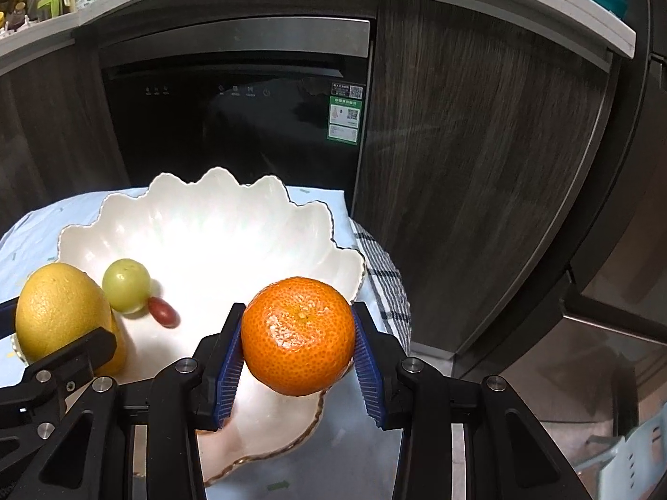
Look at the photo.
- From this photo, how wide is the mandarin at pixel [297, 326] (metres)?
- 0.040 metres
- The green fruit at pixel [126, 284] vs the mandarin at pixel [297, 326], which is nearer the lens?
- the mandarin
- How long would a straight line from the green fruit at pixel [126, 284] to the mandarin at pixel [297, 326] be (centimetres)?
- 18.1 centimetres
